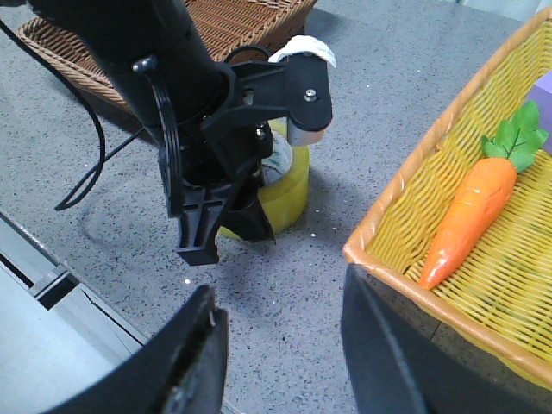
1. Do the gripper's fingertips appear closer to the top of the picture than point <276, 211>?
No.
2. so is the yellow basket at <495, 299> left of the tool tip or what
No.
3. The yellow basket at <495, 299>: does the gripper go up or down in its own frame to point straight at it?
Down.
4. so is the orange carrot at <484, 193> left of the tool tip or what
No.
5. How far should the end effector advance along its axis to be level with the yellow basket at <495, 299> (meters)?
0.18 meters.
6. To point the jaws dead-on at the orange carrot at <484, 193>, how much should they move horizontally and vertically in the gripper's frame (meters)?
Right by 0.16 meters, then down by 0.05 meters.
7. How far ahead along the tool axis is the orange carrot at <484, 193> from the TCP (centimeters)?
22 centimeters.
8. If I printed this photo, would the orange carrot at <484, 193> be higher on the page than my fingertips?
Yes.
